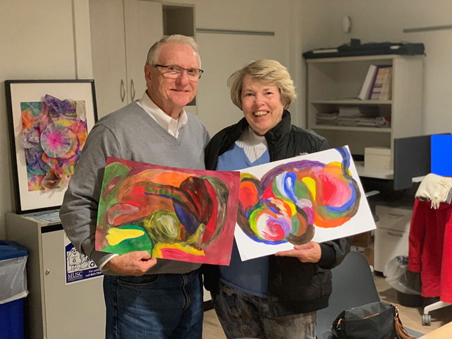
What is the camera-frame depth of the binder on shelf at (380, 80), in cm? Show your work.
Edges: (381, 65), (379, 100)
Real size parallel to the image plane ≈ 27.5 cm
Size in pixels = √((381 - 379)² + (100 - 65)²) = 35 px
Focal length ≈ 600 px
Depth = focal length · real size / size in pixels = 600 · 27.5 / 35 = 471.4 cm
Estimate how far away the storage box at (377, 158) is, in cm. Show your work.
Edges: (363, 158), (392, 158)
Real size parallel to the image plane ≈ 21.8 cm
Size in pixels = 392 - 363 = 29 px
Depth = focal length · real size / size in pixels = 600 · 21.8 / 29 = 451.0 cm
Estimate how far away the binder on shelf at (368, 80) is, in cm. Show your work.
Edges: (375, 65), (362, 100)
Real size parallel to the image plane ≈ 29.6 cm
Size in pixels = √((375 - 362)² + (100 - 65)²) = 37 px
Depth = focal length · real size / size in pixels = 600 · 29.6 / 37 = 480.0 cm
